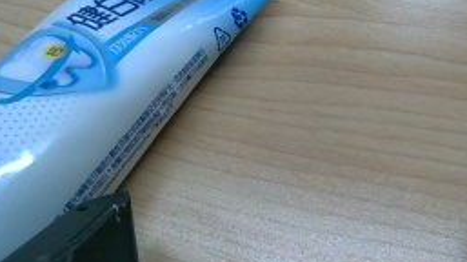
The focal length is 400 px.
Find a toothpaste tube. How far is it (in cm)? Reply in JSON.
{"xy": [33, 144], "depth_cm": 8.5}
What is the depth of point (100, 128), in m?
0.093
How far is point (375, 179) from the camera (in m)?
0.112
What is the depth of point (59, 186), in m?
0.086
